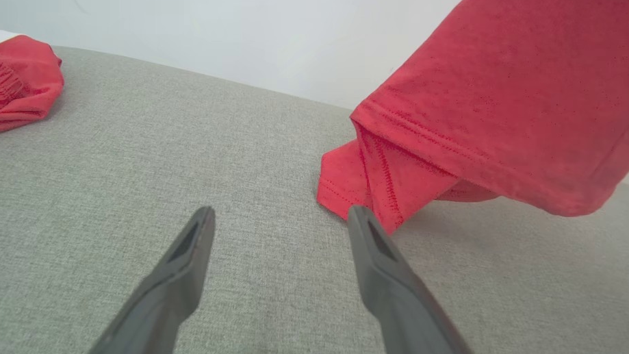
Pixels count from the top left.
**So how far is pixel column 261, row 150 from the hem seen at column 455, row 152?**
Approximately 6.1 inches

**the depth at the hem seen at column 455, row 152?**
Approximately 8.1 inches

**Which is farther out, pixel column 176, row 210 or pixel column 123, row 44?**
Pixel column 123, row 44

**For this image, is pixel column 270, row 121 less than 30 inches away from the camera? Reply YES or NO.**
YES

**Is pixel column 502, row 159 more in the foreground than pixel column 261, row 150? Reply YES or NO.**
YES

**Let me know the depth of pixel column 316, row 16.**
Approximately 22.8 inches

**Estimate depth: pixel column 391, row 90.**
Approximately 8.8 inches

